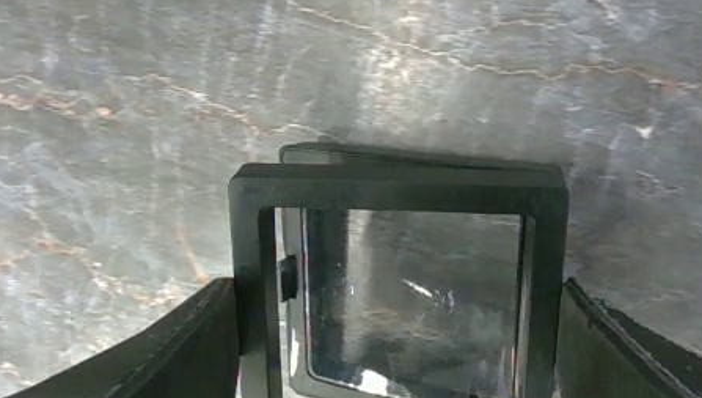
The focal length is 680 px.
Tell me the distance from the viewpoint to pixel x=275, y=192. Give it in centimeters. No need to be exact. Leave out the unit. 14
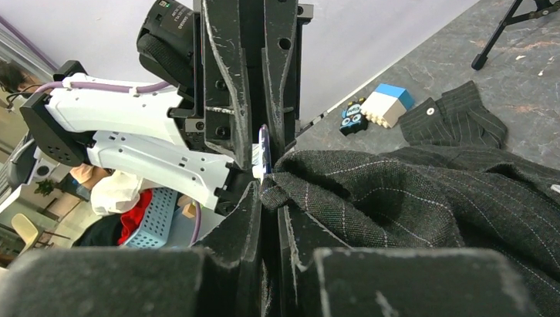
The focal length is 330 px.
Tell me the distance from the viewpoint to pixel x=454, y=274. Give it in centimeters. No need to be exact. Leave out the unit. 3
